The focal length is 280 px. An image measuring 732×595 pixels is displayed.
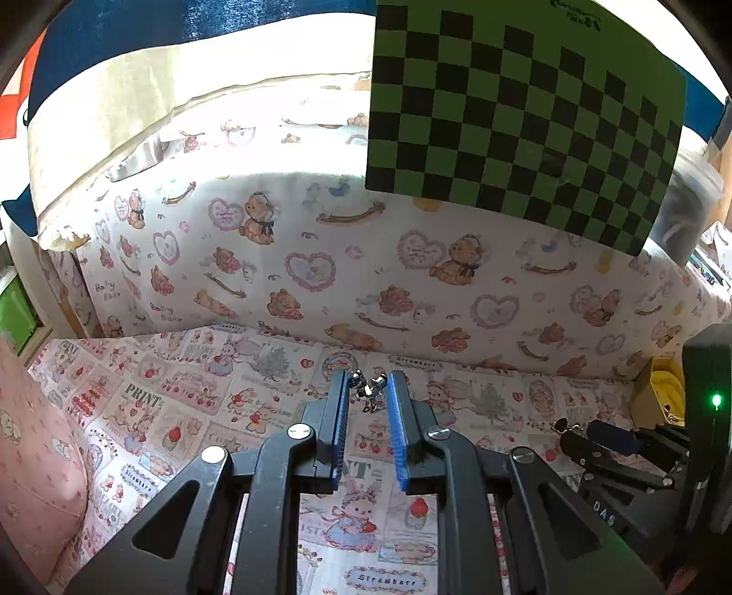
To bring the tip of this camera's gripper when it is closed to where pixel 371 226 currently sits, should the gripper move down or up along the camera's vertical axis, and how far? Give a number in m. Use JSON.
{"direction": "up", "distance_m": 0.081}

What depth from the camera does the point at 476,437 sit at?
175mm

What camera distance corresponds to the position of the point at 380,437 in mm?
172

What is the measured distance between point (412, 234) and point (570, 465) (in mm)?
213

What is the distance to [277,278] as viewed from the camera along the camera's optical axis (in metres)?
0.20

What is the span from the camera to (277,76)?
0.11 metres

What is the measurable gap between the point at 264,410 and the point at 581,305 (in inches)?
9.71

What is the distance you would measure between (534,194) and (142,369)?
331 mm

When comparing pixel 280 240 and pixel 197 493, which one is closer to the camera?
pixel 197 493

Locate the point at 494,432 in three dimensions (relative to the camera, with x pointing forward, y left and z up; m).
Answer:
(0.178, -0.096, -0.094)

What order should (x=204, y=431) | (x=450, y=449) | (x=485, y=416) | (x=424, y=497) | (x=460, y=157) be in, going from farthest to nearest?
(x=485, y=416), (x=204, y=431), (x=424, y=497), (x=460, y=157), (x=450, y=449)

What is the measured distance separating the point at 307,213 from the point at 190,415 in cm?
17.1

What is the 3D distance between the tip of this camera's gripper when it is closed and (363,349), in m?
0.10

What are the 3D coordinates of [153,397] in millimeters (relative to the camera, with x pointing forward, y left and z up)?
(181, 180, -78)

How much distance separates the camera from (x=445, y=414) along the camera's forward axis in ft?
0.62

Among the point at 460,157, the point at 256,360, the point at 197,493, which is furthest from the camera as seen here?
the point at 256,360

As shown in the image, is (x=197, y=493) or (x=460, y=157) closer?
(x=197, y=493)

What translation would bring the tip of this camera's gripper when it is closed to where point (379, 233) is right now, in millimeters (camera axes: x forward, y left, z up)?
(32, -9, 78)

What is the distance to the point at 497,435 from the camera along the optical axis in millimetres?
176

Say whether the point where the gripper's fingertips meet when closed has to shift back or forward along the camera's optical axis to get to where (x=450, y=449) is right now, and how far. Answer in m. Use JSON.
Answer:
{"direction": "back", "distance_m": 0.060}

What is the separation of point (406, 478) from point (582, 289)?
0.597ft

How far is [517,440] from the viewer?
0.563 feet

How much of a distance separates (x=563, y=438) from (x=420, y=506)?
129mm

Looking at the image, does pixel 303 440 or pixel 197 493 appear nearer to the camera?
pixel 197 493

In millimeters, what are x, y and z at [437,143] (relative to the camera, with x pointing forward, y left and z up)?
(105, -32, 70)

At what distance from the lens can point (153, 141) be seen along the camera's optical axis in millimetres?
211

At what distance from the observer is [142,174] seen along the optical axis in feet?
0.59
